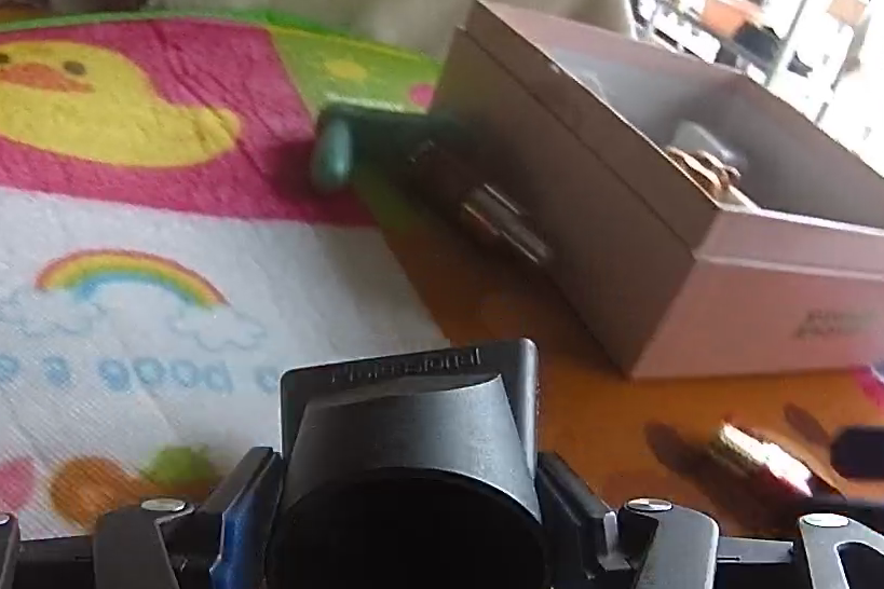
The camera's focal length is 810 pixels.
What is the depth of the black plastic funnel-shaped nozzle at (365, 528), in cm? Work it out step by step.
Actual size ≈ 3.9 cm
Endpoints: (270, 544), (537, 501)
Size in pixels = √((537 - 270)² + (544 - 501)²) = 270 px
Distance from the camera = focal length × actual size / size in pixels = 810 × 3.9 / 270 = 11.7 cm
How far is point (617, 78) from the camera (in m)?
0.424
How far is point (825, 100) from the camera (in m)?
2.104
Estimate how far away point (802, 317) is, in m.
0.275
